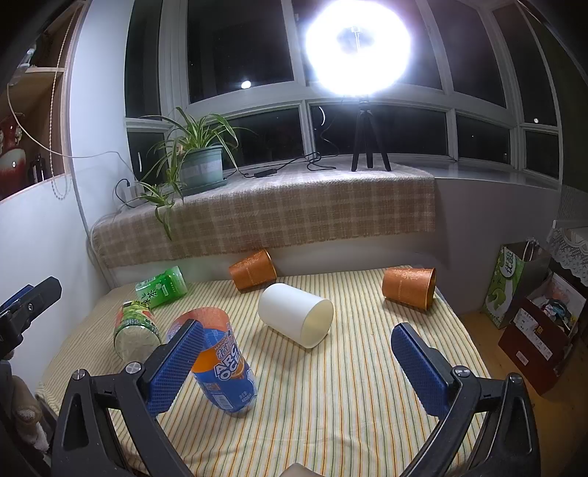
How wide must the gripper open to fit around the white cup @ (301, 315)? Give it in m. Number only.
0.067
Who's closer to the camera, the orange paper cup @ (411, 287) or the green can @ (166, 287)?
orange paper cup
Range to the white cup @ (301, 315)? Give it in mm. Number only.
278
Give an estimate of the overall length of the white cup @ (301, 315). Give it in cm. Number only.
11.1
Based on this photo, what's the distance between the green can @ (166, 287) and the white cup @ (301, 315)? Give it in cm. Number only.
31.6
